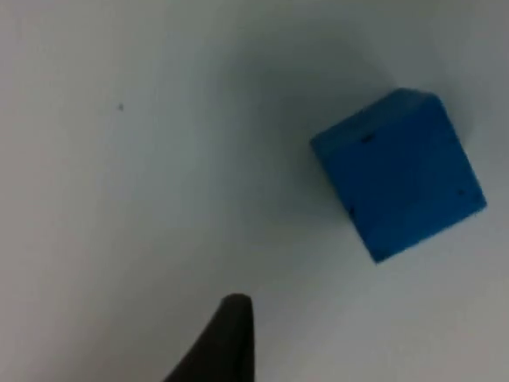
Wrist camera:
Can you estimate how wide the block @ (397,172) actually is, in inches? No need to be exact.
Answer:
2 inches or so.
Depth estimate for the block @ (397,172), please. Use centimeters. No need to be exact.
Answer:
20 centimeters from the camera.
